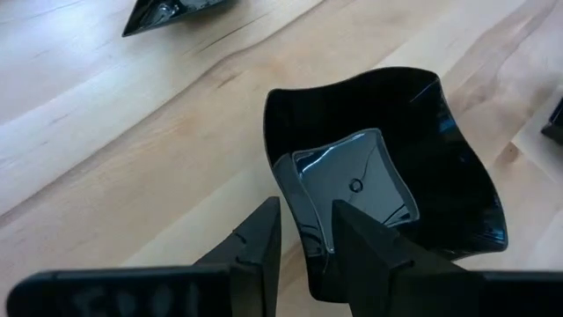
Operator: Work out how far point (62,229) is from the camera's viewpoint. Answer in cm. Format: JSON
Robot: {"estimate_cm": 12.2}
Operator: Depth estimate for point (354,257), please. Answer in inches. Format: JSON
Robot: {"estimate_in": 3.2}
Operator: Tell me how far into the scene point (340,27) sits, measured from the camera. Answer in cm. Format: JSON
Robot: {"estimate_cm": 17.9}
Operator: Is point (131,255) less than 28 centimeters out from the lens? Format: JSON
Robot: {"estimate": true}
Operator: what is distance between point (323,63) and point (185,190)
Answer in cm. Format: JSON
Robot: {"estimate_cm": 10.6}
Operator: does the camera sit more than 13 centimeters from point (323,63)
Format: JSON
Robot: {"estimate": true}
